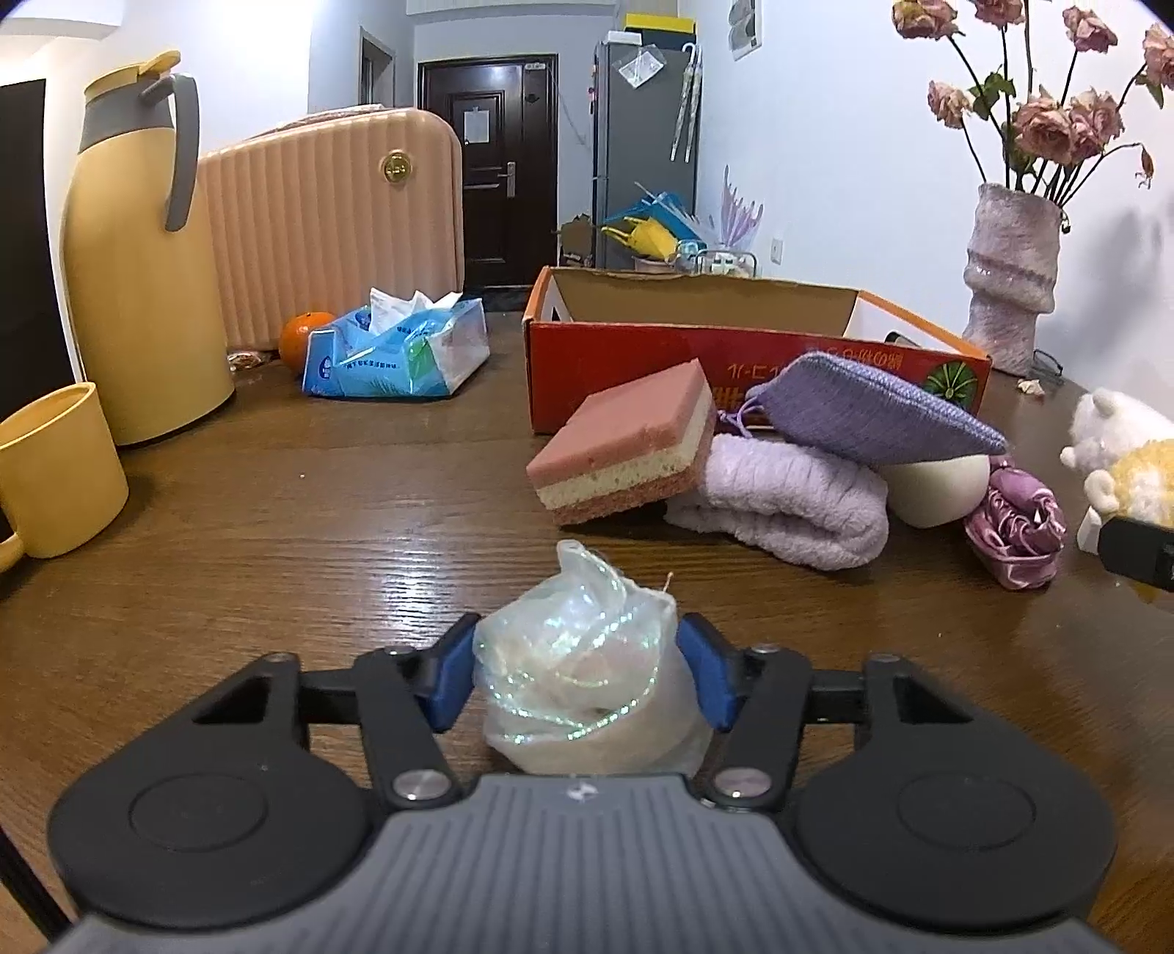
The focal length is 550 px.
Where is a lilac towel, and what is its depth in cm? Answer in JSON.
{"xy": [785, 500], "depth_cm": 21.1}
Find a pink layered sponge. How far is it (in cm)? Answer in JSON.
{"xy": [624, 444], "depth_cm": 21.9}
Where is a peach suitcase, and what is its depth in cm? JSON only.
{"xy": [330, 227], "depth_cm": 43.4}
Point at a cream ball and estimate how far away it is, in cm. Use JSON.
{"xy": [938, 487], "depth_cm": 22.5}
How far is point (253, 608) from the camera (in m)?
0.20
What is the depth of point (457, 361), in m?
0.40
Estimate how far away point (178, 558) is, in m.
0.22
